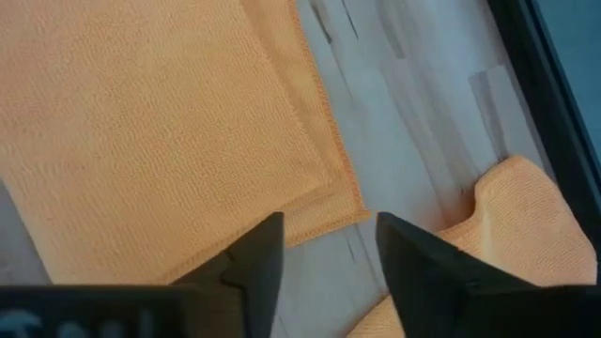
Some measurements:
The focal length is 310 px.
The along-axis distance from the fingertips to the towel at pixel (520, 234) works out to 86 millimetres.
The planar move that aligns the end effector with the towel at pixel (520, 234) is 141 millimetres right and 59 millimetres down.
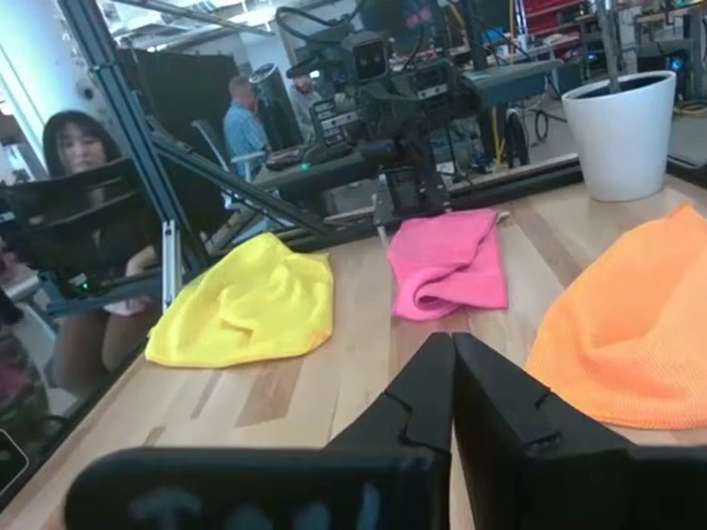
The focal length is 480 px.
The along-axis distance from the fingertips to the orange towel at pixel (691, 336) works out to 170 millimetres.
